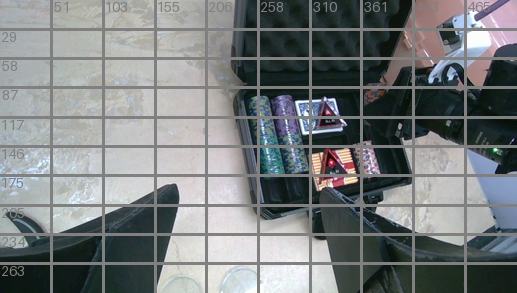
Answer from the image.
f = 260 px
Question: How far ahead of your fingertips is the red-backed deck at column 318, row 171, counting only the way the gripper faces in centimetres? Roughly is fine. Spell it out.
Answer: Twenty centimetres.

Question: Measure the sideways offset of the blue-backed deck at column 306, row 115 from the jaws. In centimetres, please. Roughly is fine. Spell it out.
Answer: Right: nine centimetres.

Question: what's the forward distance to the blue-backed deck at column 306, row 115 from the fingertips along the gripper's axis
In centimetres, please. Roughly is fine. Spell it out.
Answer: Twenty-nine centimetres.

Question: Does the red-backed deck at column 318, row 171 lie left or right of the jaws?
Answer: Right.

